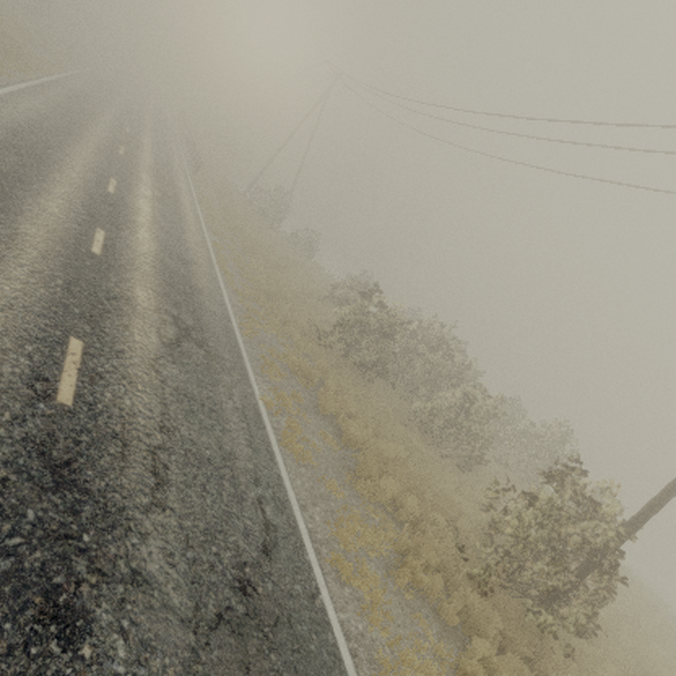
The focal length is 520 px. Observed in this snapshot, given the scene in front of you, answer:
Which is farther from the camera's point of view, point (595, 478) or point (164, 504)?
point (595, 478)

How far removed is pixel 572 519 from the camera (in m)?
10.1

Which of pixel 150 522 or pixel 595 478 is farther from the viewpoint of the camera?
pixel 595 478

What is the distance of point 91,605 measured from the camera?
4.47 m

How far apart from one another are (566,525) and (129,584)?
838cm

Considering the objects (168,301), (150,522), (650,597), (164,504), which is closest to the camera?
(150,522)

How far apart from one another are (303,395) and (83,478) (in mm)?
8140

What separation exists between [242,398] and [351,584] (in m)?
4.33

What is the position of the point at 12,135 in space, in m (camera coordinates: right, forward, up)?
(-8.27, 15.09, 5.06)

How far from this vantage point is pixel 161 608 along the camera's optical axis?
16.0 feet

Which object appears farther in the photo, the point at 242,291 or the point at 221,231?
the point at 221,231

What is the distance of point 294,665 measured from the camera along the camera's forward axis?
17.4ft

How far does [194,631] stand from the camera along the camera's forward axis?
16.0ft

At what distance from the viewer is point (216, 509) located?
22.3ft

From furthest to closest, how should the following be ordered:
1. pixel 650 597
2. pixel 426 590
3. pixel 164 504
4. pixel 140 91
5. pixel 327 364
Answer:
pixel 140 91 → pixel 650 597 → pixel 327 364 → pixel 426 590 → pixel 164 504

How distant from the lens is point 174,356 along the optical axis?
9.91 metres

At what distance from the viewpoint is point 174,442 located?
746 centimetres

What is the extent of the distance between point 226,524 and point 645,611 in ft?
61.2

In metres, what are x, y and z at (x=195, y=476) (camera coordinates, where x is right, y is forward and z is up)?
(-1.89, 7.09, -1.92)

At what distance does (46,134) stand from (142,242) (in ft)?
19.7

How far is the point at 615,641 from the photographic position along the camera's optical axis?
1211cm
